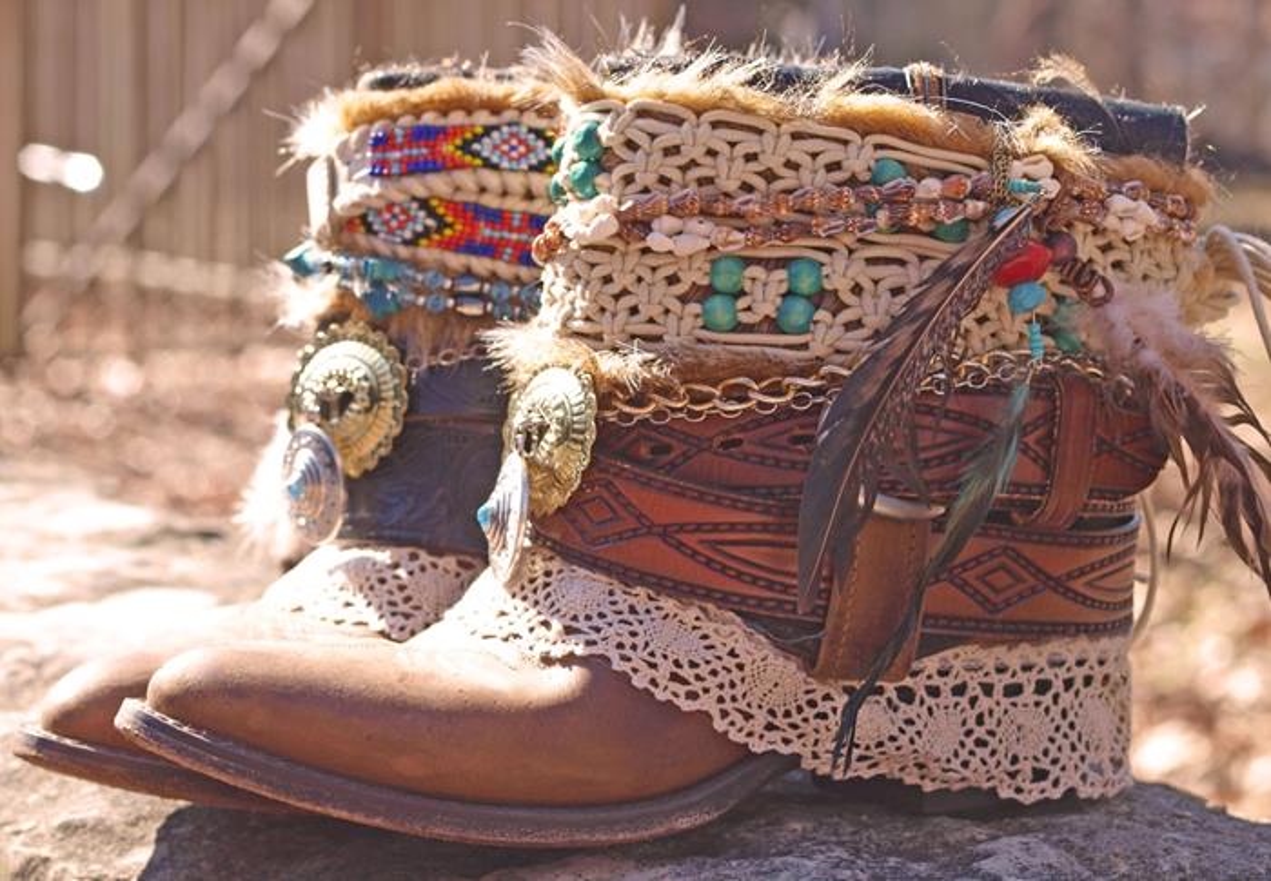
I need to know if the brown leather boot located at (369, 393) is closer than 13 inches to the camera. Return JSON.
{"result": false}
What's the length of the vector from the gold chain located at (825, 387) to the metal charm pendant located at (351, 393)? Report lengths in inches. Return JSON.
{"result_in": 6.1}
How much distance separates the camera from the metal charm pendant located at (351, 393)? Report lengths in inches. Return JSON.
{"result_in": 27.8}
Check whether the distance from the camera to the gold chain located at (825, 387) is below 10 inches. Return JSON.
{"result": false}
What is the depth value of the spot at pixel (872, 218)? Report lengths in inches. Return JSON.
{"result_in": 24.0}
How far is the brown leather boot located at (369, 393) away from the spot at pixel (1072, 253)? Report lengths in inches. Return JSON.
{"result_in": 7.9}
Estimate the camera's range to the spot at pixel (180, 678). Report lengths in inches. Return JSON.
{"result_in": 23.1}
